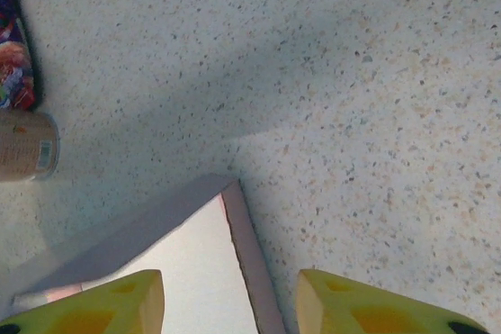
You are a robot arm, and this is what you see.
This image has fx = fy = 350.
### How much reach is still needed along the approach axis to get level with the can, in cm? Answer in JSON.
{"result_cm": 21.5}

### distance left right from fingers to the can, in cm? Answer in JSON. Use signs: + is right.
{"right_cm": -19.9}

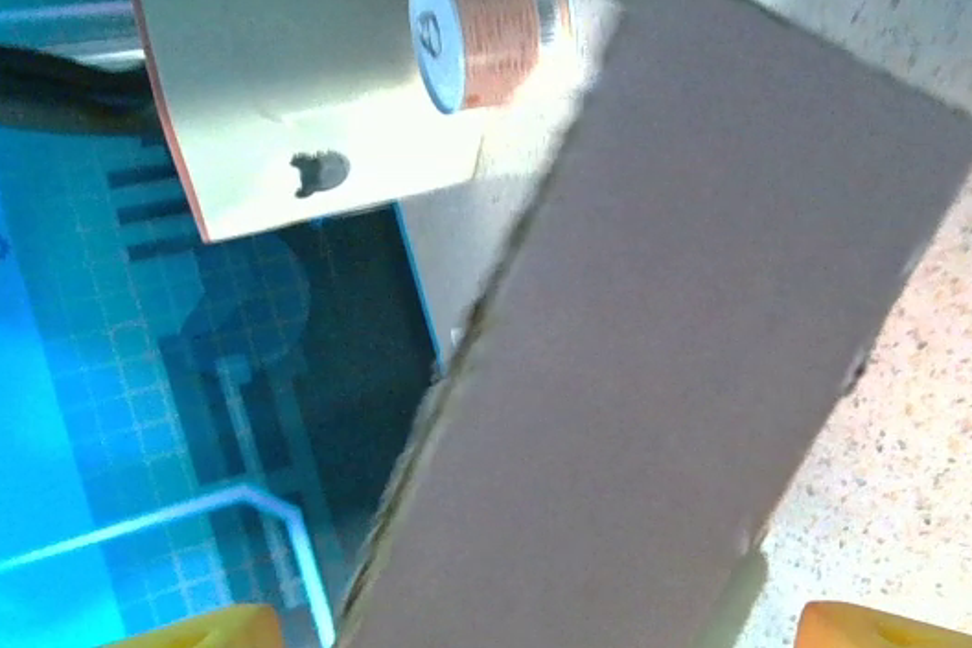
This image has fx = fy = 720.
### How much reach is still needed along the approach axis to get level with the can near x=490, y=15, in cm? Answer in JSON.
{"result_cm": 30.8}

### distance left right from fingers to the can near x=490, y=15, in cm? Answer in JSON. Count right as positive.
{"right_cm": -2.0}

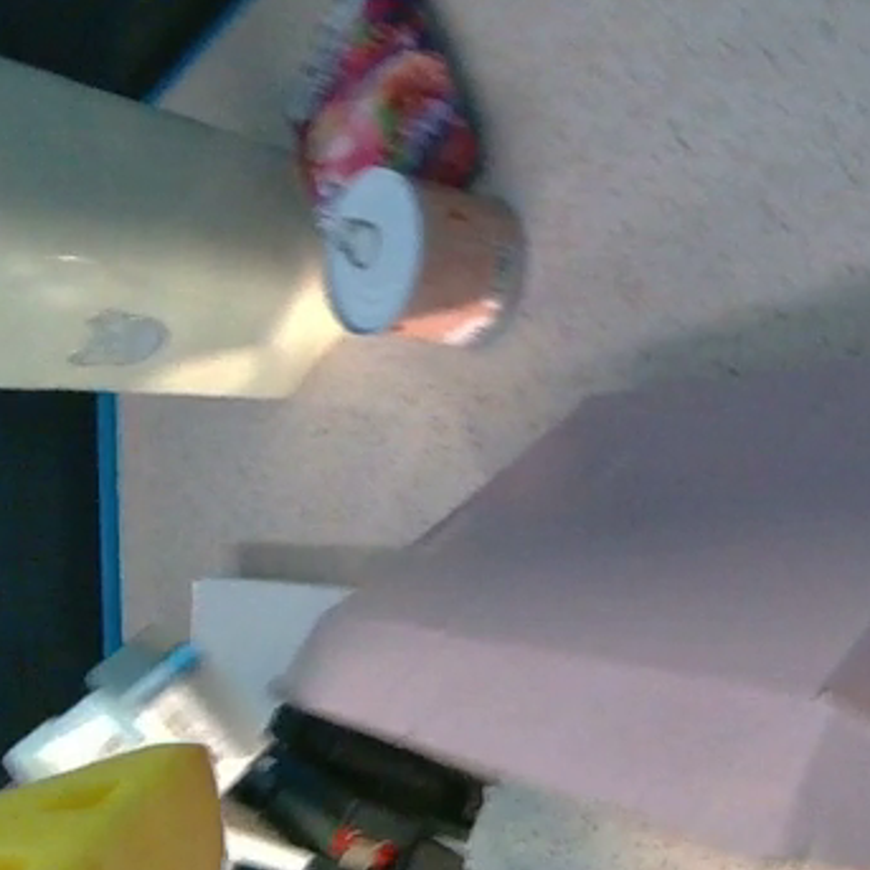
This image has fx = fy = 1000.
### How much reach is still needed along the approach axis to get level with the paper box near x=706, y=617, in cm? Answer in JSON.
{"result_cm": 9.6}

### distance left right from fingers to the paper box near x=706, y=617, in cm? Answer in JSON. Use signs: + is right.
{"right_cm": 3.0}

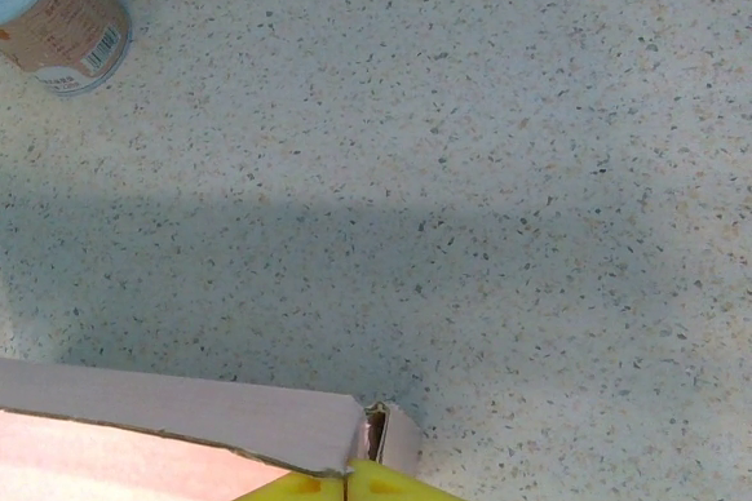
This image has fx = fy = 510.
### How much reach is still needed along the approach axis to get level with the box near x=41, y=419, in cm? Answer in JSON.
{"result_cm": 1.6}

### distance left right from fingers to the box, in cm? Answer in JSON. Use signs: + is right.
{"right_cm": -6.5}

